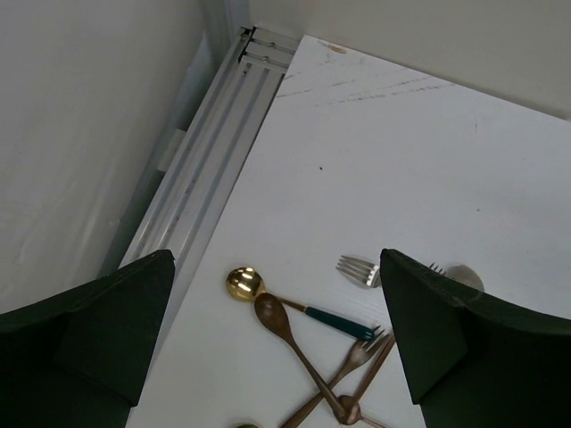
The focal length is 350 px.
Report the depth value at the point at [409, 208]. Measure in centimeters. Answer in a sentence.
The point at [409, 208] appears at a camera distance of 46.6 centimeters.

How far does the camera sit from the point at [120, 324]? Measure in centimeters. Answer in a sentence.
The point at [120, 324] sits 10.4 centimeters from the camera.

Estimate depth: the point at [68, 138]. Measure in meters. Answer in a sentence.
From where the picture was taken, the point at [68, 138] is about 0.319 meters away.

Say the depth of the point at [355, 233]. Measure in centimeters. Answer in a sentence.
The estimated depth of the point at [355, 233] from the camera is 45.1 centimeters.

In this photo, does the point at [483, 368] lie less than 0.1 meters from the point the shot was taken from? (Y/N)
Y

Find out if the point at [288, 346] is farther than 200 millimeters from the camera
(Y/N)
Y

